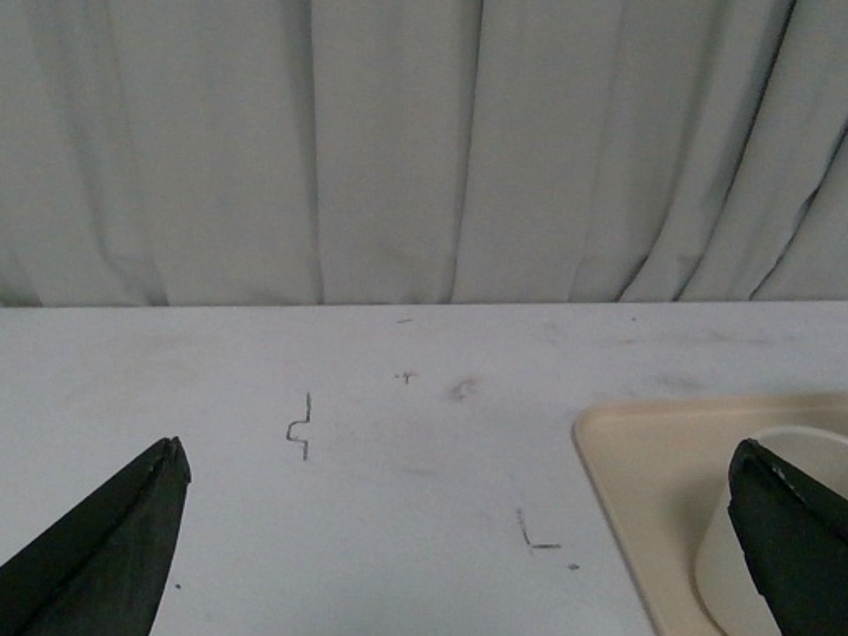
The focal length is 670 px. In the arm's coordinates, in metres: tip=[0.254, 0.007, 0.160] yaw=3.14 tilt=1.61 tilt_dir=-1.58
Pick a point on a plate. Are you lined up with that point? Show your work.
Plate: at (653, 460)
Going straight down, the gripper lands: below the picture
Offset right in the picture ≈ 0.181 m
Offset up in the picture ≈ 0.266 m
Picture right, in the arm's axes = (cos(yaw), sin(yaw)) = (cos(3.14), sin(3.14)) = (-1.000, 0.002)
Picture up, in the arm's axes = (-sin(yaw), cos(yaw)) = (-0.002, -1.000)
Move = offset right × picture right + offset up × picture up = 0.181 × (-1.000, 0.002) + 0.266 × (-0.002, -1.000) = (-0.182, -0.266) m
Target = tip + move = (0.254, 0.007) + (-0.182, -0.266) = (0.072, -0.259) m
Length of the move = √((-0.182)² + (-0.266)²) = 0.322 m
Lined up (within 0.02 m)? 0.322 ≥ 0.02, so no
